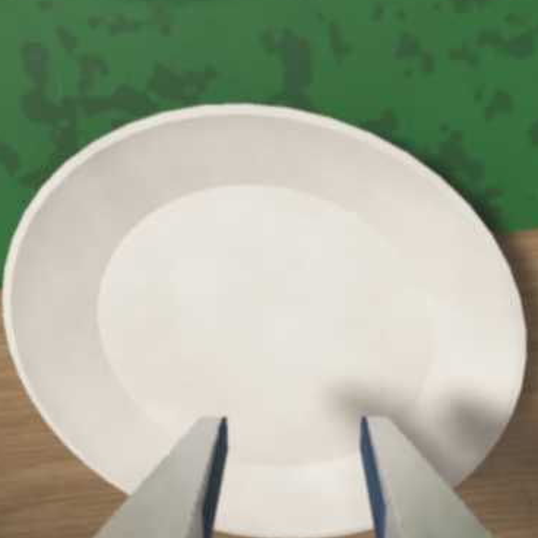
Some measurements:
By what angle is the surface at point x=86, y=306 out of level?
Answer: approx. 26°
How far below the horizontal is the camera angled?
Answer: approx. 61°
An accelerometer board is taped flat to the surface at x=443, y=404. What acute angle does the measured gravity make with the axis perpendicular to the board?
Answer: approx. 26°
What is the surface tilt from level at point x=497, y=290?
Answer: approx. 32°
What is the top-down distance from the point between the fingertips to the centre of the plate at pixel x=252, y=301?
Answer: approx. 2 centimetres
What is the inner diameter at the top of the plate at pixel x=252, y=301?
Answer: approx. 16 centimetres
